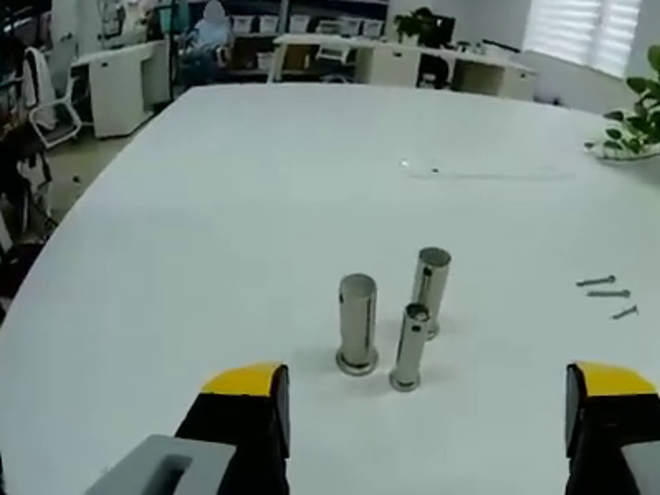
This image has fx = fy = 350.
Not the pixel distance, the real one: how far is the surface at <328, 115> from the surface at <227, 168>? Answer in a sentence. As the crow flies, the surface at <328, 115> to the surface at <227, 168> is 0.283 m.
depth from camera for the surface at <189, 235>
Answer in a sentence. From the lens, the surface at <189, 235> is about 0.320 m away.
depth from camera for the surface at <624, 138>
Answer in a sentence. From the lens, the surface at <624, 138> is about 0.514 m away.
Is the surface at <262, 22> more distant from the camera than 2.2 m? yes
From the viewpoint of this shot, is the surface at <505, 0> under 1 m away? no
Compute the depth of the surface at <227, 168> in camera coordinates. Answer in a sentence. As far as I can tell, the surface at <227, 168> is 0.438 m from the camera.
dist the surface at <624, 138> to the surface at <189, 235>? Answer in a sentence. The 3D distance between the surface at <624, 138> and the surface at <189, 235> comes to 0.796 m.
